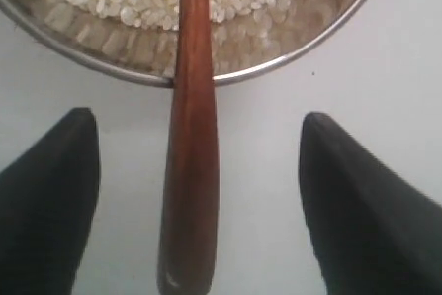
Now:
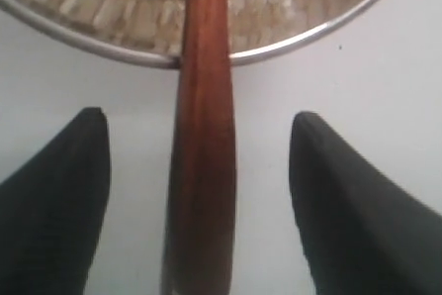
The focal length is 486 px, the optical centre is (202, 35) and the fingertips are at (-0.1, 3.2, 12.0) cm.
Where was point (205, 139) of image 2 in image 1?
[194, 143]
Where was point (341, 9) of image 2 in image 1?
[306, 38]
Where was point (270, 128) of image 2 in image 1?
[253, 141]
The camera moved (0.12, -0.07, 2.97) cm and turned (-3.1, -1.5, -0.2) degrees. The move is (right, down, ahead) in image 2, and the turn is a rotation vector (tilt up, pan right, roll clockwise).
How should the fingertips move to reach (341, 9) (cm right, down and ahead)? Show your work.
Match in image 1: (306, 38)
Lens distortion: small
Without the rotation = (306, 38) rotated by (3.1, 1.5, 0.2) degrees = (320, 12)
Shift in x = 320 − 341 = -21 px
Pixels from centre = 320 − 202 = 118 px
Depth = (focal length × move right − pixels from centre × move ahead) ÷ shift = (486 × 0.12 − 118 × 2.97) ÷ (-21) = (58.32 − 350.46) ÷ (-21) = -292.14 ÷ (-21) = 13.9 cm
Right of the camera = (x − centre x) × depth ÷ focal length = (341 − 202) × 13.9 ÷ 486 = 4.0 cm
Down from the camera = (y − centre y) × depth ÷ focal length = (9 − 35) × 13.9 ÷ 486 = -0.7 cm
Offset = (right, down, depth) − fingertips = (4.0, -0.7, 13.9) − (-0.1, 3.2, 12.0) = (4.1, -3.9, 1.9) cm
Is that point where the fingertips would close? no
